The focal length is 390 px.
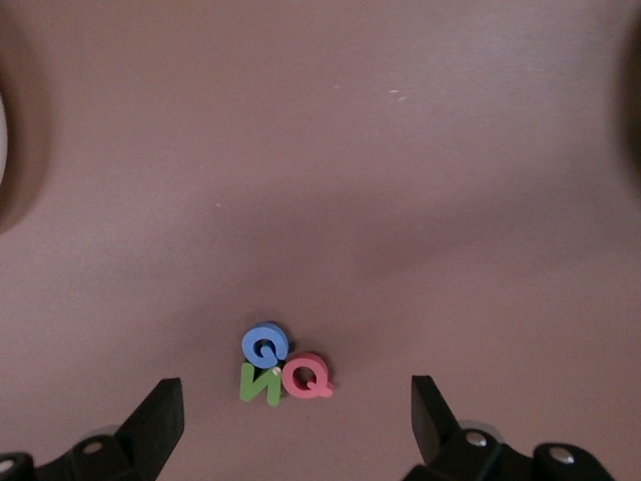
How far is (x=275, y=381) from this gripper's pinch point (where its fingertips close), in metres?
0.12

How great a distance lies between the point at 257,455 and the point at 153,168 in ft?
0.75

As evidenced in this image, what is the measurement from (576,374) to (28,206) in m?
0.40

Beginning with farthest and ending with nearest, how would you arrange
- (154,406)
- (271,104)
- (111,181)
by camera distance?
1. (111,181)
2. (271,104)
3. (154,406)

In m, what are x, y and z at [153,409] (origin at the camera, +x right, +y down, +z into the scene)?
(-0.054, 0.054, 0.123)

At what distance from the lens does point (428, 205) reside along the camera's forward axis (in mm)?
248

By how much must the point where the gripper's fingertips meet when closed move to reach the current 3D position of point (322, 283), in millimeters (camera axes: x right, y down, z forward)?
(10, -32, 102)

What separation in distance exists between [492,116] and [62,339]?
34.3 cm

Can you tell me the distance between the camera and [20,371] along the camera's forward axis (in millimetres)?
304

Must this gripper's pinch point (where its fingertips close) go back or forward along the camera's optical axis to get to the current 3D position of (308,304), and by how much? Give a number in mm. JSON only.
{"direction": "forward", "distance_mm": 106}

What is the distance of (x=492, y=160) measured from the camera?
0.782ft

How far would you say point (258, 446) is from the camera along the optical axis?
0.979ft

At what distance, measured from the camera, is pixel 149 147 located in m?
0.26

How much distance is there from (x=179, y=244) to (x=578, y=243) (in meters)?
0.26

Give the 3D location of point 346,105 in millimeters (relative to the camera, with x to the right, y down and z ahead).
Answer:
(14, -84, 239)

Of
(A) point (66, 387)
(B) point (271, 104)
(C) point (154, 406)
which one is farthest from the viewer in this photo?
(A) point (66, 387)

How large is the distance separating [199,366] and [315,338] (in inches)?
3.60

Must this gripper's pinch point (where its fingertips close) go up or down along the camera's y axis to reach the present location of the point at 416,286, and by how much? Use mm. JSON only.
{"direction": "up", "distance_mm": 30}

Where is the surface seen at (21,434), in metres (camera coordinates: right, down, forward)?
(-0.248, 0.158, 0.317)

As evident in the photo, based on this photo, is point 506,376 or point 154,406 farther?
point 506,376

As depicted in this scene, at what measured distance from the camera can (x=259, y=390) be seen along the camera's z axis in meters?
0.28

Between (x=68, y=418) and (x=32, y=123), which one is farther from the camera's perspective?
(x=68, y=418)

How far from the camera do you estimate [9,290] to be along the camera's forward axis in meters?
0.29

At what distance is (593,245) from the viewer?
0.797 feet

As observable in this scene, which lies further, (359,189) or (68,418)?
(68,418)

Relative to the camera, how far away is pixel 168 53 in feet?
0.80

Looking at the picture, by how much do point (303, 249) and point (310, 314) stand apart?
0.154ft
